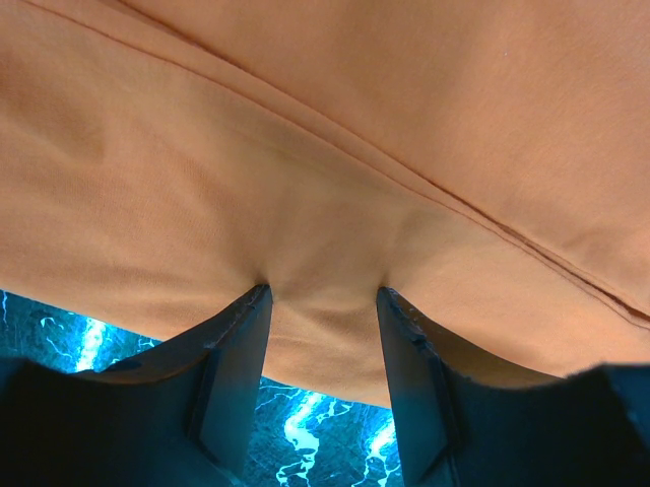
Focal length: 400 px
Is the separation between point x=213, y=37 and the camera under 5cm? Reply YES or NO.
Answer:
NO
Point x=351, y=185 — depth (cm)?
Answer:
about 12.8cm
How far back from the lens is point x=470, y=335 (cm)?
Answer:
about 17.3cm
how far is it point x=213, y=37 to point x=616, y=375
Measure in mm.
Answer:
about 112mm
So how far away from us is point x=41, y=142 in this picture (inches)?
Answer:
about 4.5in
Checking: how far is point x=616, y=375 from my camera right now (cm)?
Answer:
about 3.4cm
